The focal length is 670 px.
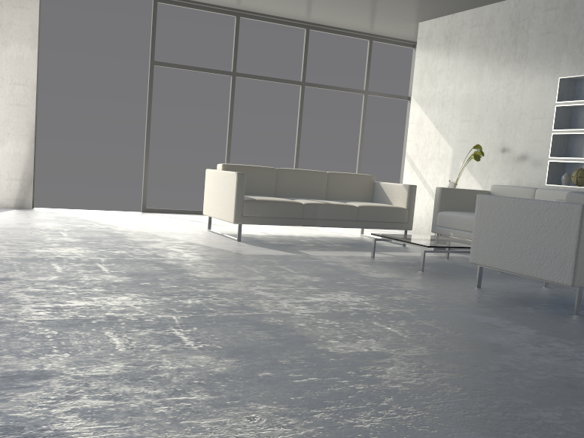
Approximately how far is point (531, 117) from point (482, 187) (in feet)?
2.95

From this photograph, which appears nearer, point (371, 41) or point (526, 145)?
point (526, 145)

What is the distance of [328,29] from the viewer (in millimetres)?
8748

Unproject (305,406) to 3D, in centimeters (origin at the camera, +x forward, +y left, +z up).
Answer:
(188, -4, -53)

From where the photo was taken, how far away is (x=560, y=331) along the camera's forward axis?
125 inches

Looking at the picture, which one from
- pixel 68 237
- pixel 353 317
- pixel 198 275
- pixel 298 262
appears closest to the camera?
pixel 353 317

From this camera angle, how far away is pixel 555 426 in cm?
189

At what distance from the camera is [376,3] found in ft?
24.2

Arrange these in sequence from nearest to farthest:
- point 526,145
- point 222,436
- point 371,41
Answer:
point 222,436
point 526,145
point 371,41

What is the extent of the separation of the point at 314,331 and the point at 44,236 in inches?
119

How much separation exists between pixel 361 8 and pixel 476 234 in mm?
4245

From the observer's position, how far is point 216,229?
6.64 meters

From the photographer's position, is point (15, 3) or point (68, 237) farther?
point (15, 3)

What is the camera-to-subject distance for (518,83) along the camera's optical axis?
668cm

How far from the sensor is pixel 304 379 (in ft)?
6.94

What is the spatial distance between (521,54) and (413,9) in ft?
4.66

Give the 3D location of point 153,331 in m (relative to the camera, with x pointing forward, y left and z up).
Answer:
(2.54, 0.54, -0.43)

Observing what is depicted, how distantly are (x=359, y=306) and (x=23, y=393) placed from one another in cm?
191

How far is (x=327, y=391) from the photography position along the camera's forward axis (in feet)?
6.62

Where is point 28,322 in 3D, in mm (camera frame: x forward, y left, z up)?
(2513, 1012, -397)

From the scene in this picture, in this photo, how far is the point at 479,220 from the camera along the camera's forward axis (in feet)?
13.8

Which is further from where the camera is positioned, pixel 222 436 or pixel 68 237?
pixel 68 237

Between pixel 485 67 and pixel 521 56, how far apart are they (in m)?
0.50
